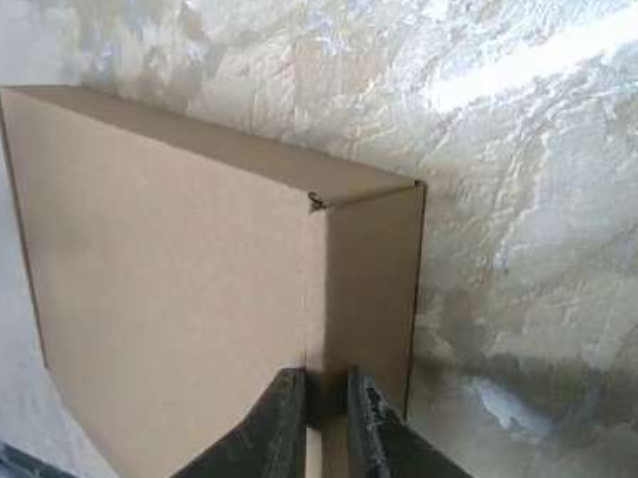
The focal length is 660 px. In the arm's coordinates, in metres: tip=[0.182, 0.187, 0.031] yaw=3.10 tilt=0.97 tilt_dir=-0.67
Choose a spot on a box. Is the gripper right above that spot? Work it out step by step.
Box: pixel (205, 257)
Spot straight below the gripper: (395, 357)
Offset right in the image ~ -0.039 m
Offset up in the image ~ 0.022 m
Image right, in the arm's axes = (cos(yaw), sin(yaw)) = (cos(3.10), sin(3.10)) = (-0.999, 0.042)
Image up, in the arm's axes = (-sin(yaw), cos(yaw)) = (-0.042, -0.999)
Move = offset right * image right + offset up * image up = -0.039 * (-0.999, 0.042) + 0.022 * (-0.042, -0.999) = (0.038, -0.024) m
New position = tip + move = (0.182, 0.187) + (0.038, -0.024) = (0.220, 0.163) m
Distance to move = sqrt(0.038**2 + (-0.024)**2) = 0.045 m
Lined up (within 0.02 m)? 0.045 >= 0.02, so no
